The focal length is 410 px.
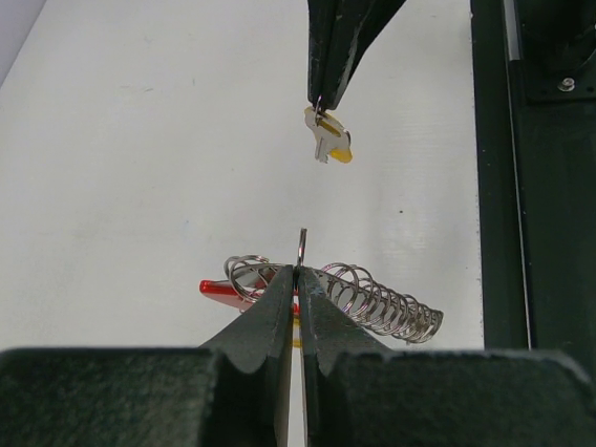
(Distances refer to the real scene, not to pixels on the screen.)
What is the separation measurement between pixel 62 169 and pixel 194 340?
312 mm

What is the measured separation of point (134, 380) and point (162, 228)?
0.452m

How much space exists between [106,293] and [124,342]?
62 millimetres

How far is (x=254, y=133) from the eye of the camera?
487mm

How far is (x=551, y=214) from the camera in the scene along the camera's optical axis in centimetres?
36.5

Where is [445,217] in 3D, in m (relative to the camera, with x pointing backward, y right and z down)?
(-0.389, 0.140, -0.005)

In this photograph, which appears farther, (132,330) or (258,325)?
(132,330)

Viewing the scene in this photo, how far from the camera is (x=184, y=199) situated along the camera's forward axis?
1.544ft

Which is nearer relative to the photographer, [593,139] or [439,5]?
[593,139]

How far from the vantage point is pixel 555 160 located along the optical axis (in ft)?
1.263

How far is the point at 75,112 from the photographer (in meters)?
0.578

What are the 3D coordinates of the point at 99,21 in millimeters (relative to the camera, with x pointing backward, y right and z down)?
(-659, -319, -324)

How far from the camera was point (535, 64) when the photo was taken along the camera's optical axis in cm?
42.9

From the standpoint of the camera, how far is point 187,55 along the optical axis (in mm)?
575

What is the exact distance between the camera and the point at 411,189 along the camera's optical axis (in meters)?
0.409

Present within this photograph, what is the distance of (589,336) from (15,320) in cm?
56.2

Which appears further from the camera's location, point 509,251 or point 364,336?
point 509,251
